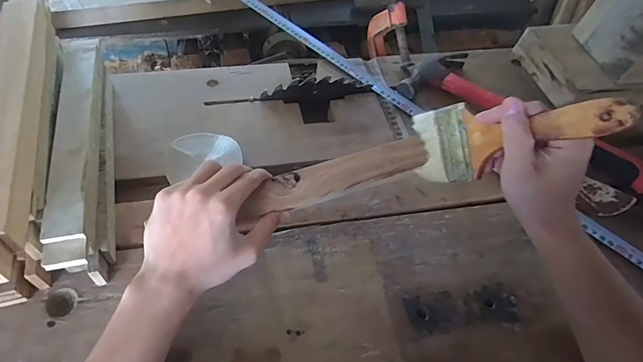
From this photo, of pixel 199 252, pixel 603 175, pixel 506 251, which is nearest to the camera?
pixel 199 252

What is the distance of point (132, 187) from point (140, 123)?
0.325ft

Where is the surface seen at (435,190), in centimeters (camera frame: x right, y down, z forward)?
(13.6, 1.0, 51.1)

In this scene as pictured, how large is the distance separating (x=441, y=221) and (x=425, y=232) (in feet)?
0.083

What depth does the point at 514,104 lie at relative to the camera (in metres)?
0.358

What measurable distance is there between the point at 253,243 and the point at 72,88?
29.3cm

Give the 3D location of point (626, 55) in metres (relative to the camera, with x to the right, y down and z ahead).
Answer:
(0.368, -0.154, 0.527)

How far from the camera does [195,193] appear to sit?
346 mm

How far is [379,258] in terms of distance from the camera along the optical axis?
18.05 inches

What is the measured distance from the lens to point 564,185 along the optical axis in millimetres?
365

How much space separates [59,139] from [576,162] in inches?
19.43

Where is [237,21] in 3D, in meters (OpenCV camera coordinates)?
(-0.168, -0.318, 0.780)

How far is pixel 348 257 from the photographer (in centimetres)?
45.3

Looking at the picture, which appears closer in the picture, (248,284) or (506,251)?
(248,284)

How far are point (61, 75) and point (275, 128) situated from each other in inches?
10.70

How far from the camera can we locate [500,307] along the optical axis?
44.6 cm

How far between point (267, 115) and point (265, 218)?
20.5 centimetres

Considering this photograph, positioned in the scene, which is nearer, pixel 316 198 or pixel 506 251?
pixel 316 198

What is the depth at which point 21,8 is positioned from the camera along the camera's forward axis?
15.87 inches

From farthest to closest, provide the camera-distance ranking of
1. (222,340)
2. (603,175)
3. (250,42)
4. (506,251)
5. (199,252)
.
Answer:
(250,42)
(603,175)
(506,251)
(222,340)
(199,252)

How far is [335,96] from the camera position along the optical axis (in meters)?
0.584

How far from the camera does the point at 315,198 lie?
0.416 m

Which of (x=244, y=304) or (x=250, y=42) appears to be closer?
(x=244, y=304)
